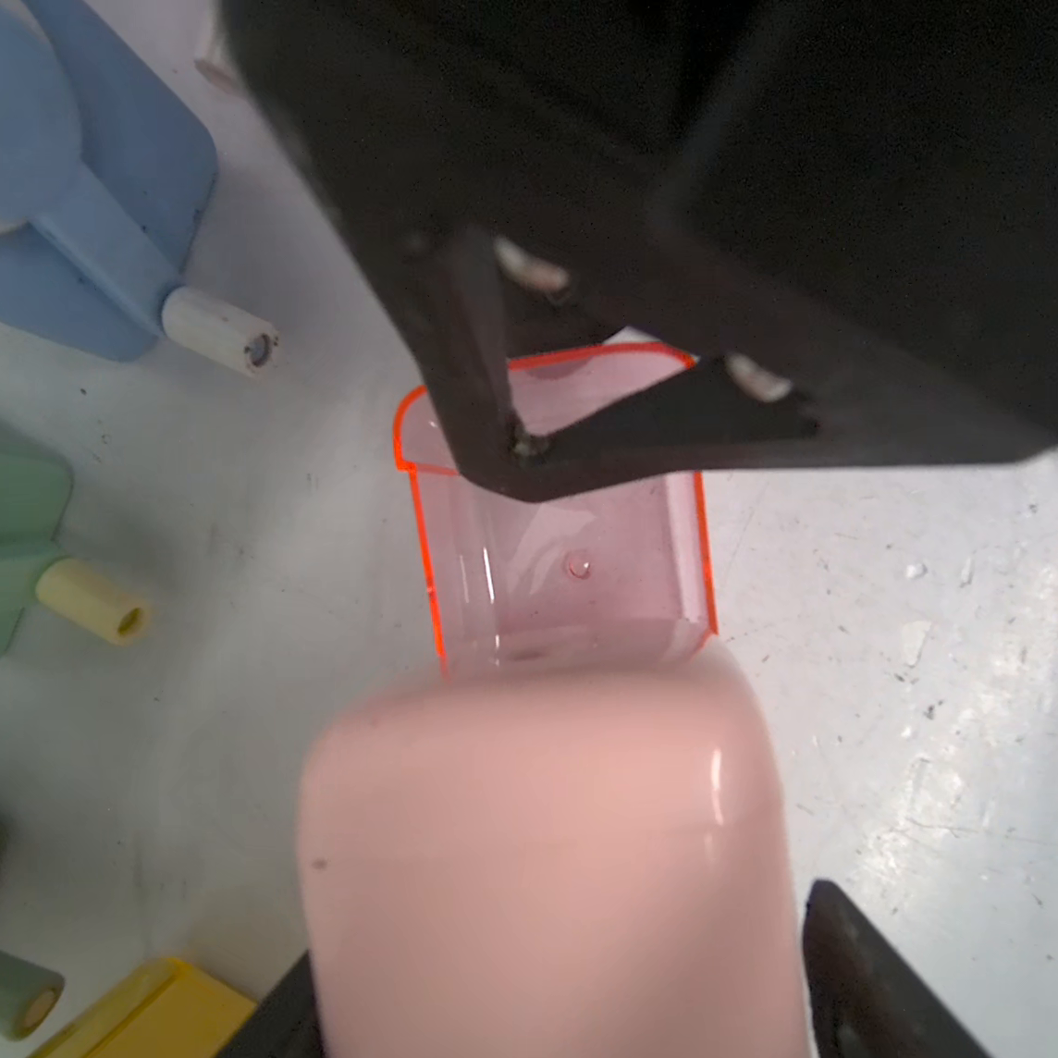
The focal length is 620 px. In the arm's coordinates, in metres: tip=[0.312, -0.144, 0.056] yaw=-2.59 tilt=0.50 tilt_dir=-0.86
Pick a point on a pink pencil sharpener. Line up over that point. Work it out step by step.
Pink pencil sharpener: pixel (548, 884)
Spot straight below the gripper: (590, 810)
Error right in the picture ≈ 0.002 m
Error up in the picture ≈ 0.022 m (measured in the arm's xy plane; from this camera angle, the point appears below the landing spot)
Picture right, in the arm's axes = (cos(yaw), sin(yaw)) = (cos(-2.59), sin(-2.59)) = (-0.852, -0.524)
Picture up, in the arm's axes = (-sin(yaw), cos(yaw)) = (0.524, -0.852)
Move = error right × picture right + error up × picture up = 0.002 × (-0.852, -0.524) + 0.022 × (0.524, -0.852) = (0.010, -0.020) m
Goal = tip + move = (0.312, -0.144) + (0.010, -0.020) = (0.322, -0.164) m
Length of the move = √(0.010² + (-0.020)²) = 0.022 m
Lined up before the move (within 0.02 m)? 0.022 ≥ 0.02, so no
